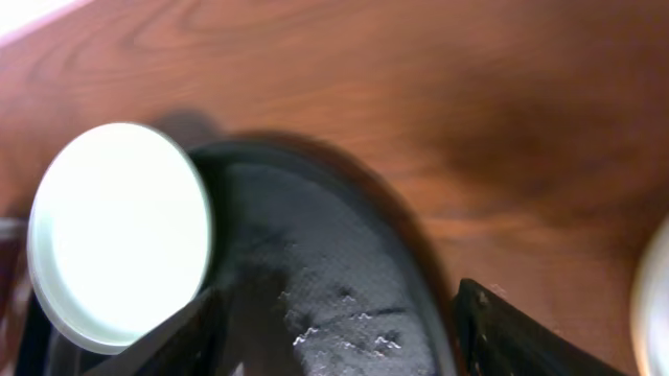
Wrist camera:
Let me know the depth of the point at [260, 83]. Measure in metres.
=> Approx. 0.303 metres.
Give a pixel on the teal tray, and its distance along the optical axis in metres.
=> Not in frame.
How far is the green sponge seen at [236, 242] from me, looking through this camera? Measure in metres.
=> Not in this picture.
